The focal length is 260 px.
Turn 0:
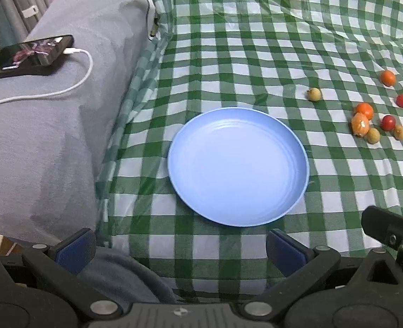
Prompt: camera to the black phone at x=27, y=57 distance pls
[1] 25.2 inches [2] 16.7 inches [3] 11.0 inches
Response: 3

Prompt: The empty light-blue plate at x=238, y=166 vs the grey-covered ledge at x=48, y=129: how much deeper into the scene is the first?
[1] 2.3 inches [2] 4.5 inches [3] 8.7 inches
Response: 2

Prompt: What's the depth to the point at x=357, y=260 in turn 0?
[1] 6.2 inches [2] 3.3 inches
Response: 2

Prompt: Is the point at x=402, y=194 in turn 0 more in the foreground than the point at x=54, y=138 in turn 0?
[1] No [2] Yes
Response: 1

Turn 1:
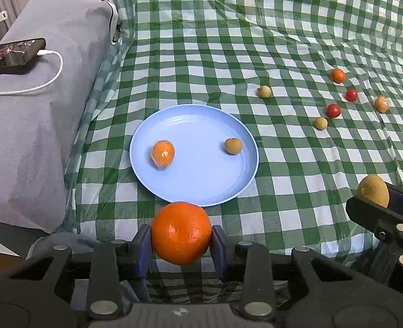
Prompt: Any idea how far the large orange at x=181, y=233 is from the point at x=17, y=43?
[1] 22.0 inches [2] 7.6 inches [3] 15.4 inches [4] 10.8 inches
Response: 3

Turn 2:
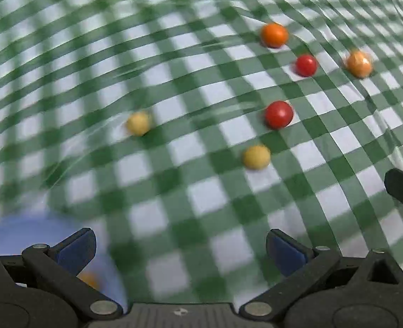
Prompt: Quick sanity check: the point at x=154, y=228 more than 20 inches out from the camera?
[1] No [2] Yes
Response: 1

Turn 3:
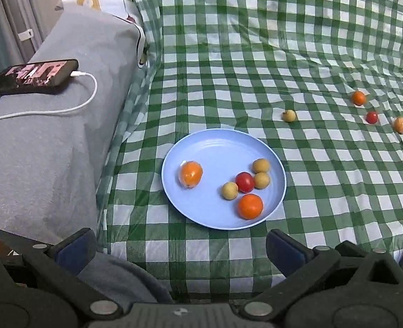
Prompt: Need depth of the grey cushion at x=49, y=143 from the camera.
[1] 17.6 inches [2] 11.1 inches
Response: 2

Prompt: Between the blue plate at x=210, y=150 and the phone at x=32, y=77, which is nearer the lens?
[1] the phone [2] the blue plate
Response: 1

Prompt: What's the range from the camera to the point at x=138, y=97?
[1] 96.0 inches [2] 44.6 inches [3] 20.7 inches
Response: 3

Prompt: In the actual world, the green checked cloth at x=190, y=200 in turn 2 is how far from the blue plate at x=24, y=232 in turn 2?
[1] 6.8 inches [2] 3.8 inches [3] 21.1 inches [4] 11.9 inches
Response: 1

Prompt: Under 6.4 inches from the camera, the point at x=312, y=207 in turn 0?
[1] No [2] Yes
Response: 1

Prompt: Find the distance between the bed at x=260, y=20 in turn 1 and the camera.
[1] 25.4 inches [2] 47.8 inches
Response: 1

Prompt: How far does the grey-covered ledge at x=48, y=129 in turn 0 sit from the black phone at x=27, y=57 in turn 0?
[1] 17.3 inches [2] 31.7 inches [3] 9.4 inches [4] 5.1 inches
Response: 4

